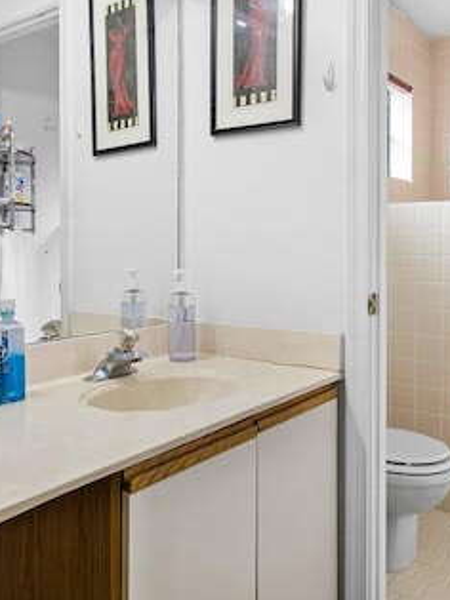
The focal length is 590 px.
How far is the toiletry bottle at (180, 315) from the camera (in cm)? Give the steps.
Opposite edges: (180, 268), (182, 361)
True span ≈ 27.9 cm
Span in the image = √((182 − 180)² + (361 − 268)²) = 93 px
Depth = focal length × true span / span in the image = 590 × 27.9 / 93 = 177.0 cm
